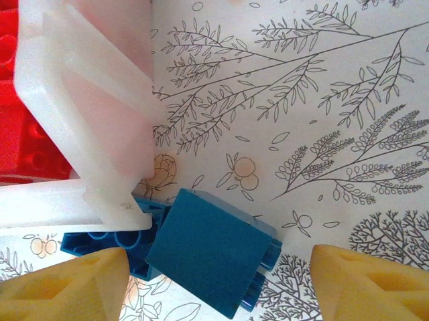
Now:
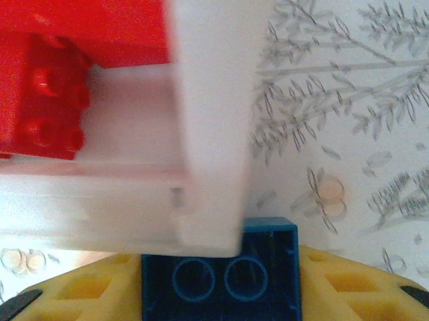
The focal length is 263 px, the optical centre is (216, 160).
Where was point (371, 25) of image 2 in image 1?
[263, 38]
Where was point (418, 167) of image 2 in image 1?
[313, 139]
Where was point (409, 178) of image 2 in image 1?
[307, 149]
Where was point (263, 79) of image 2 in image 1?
[189, 94]
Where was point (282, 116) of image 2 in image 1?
[204, 118]
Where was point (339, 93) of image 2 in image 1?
[244, 93]
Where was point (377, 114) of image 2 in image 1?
[275, 102]
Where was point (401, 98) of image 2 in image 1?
[292, 86]
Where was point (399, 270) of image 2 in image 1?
[308, 226]
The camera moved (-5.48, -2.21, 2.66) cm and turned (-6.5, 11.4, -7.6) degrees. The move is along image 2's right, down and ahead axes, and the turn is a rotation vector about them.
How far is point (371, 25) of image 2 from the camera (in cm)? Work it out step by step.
In image 1: (263, 38)
Lens distortion: small
With the camera's turn undone = (263, 38) rotated by (6.5, -11.4, 7.6) degrees = (230, 7)
Disparity in x = 230 - 371 = -141 px
Pixels from centre = 230 - 216 = 14 px
Depth = (focal length × move right - pixels from centre × move ahead) / disparity = (263 × (-5.48) - 14 × 2.66) / (-141) = (-1441.24 - 37.24) / (-141) = -1478.48 / (-141) = 10.5 cm
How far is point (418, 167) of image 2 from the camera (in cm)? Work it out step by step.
In image 1: (313, 139)
Lens distortion: small
With the camera's turn undone = (313, 139) rotated by (6.5, -11.4, 7.6) degrees = (262, 120)
Disparity in x = 262 - 418 = -156 px
Pixels from centre = 262 - 216 = 46 px
Depth = (focal length × move right - pixels from centre × move ahead) / disparity = (263 × (-5.48) - 46 × 2.66) / (-156) = (-1441.24 - 122.36) / (-156) = -1563.6 / (-156) = 10.0 cm
